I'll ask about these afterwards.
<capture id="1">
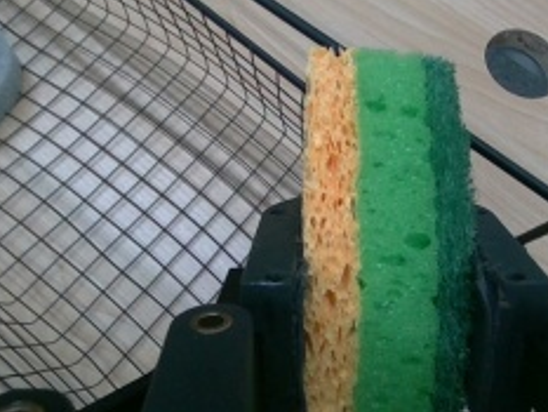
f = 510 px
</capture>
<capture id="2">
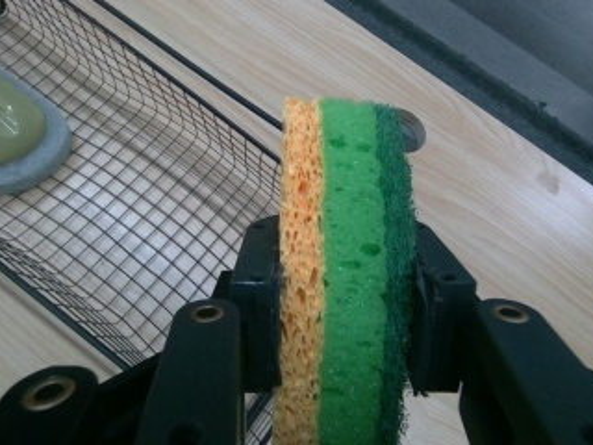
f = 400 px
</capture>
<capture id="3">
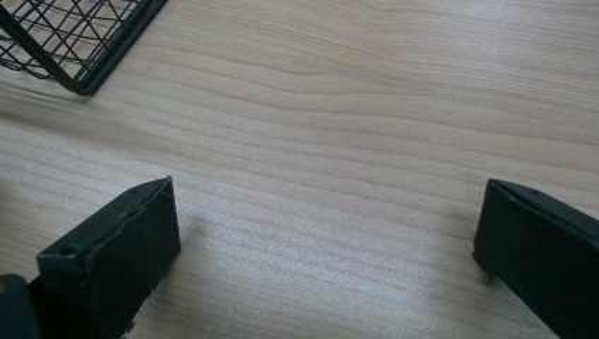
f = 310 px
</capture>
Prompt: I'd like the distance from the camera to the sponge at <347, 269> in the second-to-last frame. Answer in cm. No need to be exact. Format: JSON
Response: {"value_cm": 8}

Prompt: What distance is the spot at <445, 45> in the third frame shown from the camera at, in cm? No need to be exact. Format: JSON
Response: {"value_cm": 13}

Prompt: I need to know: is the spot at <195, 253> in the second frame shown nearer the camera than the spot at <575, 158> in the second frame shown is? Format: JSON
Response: {"value": true}

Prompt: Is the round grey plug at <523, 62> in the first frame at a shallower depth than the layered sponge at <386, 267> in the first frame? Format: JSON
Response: {"value": false}

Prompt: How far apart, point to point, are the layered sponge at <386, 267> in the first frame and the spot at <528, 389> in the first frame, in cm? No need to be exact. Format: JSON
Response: {"value_cm": 3}

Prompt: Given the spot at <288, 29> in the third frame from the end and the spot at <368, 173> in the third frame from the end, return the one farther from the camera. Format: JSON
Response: {"value": "spot at <288, 29> in the third frame from the end"}

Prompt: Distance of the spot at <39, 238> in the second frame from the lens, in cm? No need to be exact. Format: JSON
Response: {"value_cm": 28}

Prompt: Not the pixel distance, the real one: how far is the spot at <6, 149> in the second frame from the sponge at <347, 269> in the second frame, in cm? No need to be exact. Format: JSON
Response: {"value_cm": 29}

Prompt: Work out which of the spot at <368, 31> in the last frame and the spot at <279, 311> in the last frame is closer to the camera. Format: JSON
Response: {"value": "spot at <279, 311> in the last frame"}

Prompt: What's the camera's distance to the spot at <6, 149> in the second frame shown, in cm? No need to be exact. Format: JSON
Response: {"value_cm": 27}

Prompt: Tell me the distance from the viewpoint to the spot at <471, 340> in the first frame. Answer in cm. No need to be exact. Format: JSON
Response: {"value_cm": 8}

